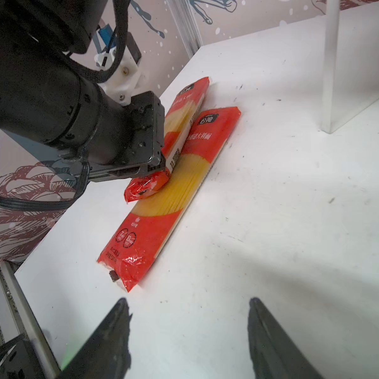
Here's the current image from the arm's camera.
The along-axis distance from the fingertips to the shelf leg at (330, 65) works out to 18 centimetres.
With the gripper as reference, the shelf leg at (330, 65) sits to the right.
